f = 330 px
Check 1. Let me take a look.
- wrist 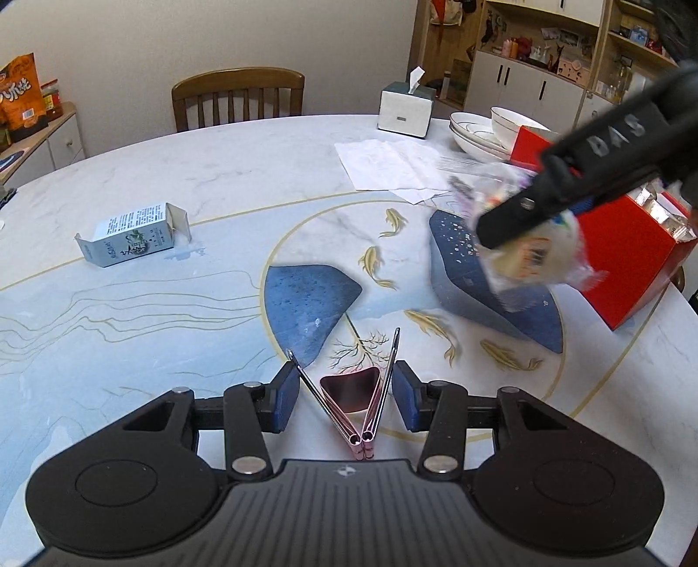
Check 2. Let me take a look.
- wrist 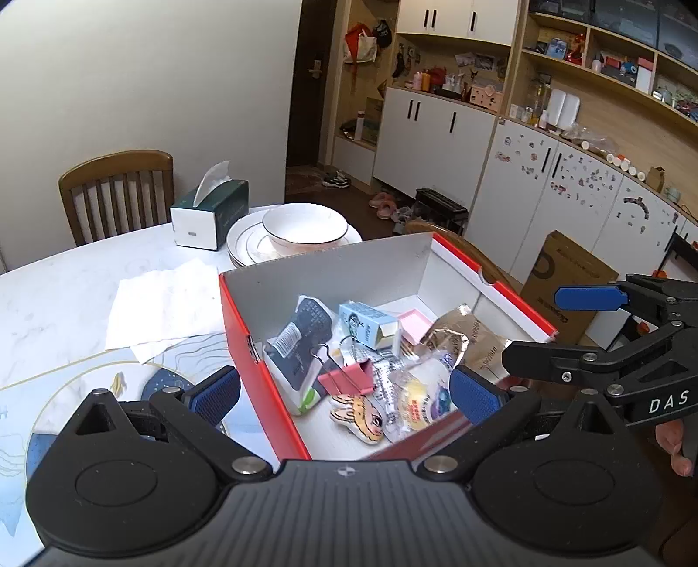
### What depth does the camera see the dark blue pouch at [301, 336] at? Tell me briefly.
Around 301 mm.

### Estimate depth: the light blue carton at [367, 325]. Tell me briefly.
344 mm from the camera.

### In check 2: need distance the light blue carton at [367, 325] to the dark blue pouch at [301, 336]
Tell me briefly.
roughly 77 mm

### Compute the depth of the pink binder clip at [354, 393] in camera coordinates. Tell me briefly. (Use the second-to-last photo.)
Roughly 159 mm.

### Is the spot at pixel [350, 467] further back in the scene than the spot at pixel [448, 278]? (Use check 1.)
Nope

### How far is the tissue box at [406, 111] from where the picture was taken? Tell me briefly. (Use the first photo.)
475 mm, roughly.

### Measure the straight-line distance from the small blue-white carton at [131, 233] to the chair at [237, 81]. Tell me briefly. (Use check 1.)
About 951 mm apart.

